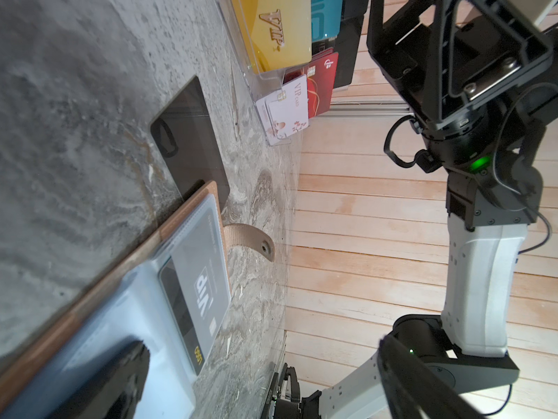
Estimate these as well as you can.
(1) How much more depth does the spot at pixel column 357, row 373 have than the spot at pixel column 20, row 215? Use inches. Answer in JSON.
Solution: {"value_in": 14.4}
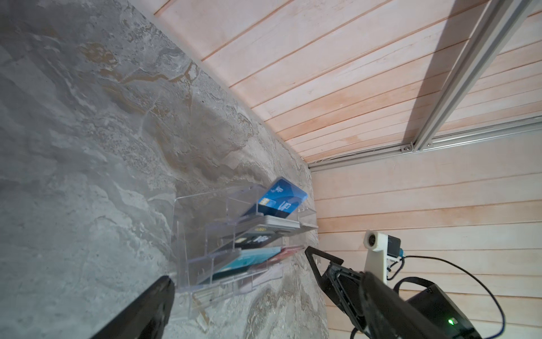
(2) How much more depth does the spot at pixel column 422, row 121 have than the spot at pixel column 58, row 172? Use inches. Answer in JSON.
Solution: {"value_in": 17.3}
